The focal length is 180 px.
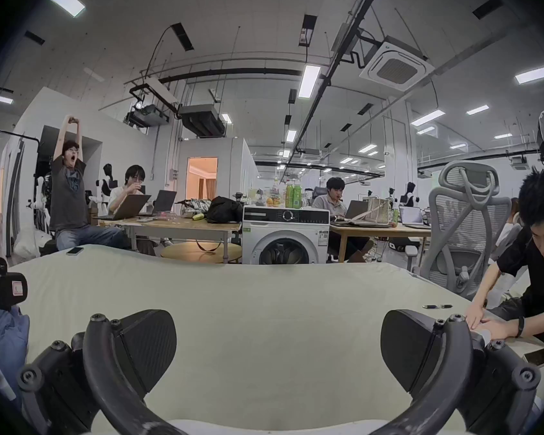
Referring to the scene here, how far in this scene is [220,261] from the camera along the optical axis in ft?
4.389

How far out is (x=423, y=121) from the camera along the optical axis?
336.0cm

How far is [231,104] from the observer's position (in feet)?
20.179

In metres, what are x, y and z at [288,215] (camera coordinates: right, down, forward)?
(0.104, -0.012, 1.185)

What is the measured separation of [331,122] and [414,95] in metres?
3.887

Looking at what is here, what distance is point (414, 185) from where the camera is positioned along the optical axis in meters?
3.231

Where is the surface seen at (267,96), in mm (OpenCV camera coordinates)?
(-212, -4530, 5897)

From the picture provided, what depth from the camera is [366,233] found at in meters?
1.156

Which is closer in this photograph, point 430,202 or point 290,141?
point 430,202

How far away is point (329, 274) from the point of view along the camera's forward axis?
2.545ft

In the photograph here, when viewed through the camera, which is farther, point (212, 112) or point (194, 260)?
point (212, 112)

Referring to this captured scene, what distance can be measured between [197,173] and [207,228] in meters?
6.054

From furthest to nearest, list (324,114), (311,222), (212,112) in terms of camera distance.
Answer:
1. (324,114)
2. (212,112)
3. (311,222)

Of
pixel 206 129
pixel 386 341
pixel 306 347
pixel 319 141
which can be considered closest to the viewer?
pixel 386 341

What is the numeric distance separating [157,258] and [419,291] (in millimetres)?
1243

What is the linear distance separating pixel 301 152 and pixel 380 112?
3771 millimetres

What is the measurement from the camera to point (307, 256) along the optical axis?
123.0 centimetres

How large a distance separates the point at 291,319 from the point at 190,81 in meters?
7.048

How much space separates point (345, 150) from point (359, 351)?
877.7cm

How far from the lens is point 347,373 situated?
236mm

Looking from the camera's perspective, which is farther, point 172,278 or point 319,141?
point 319,141

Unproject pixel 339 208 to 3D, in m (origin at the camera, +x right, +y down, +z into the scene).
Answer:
(0.809, -0.109, 2.095)

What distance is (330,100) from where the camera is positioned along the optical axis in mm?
5861
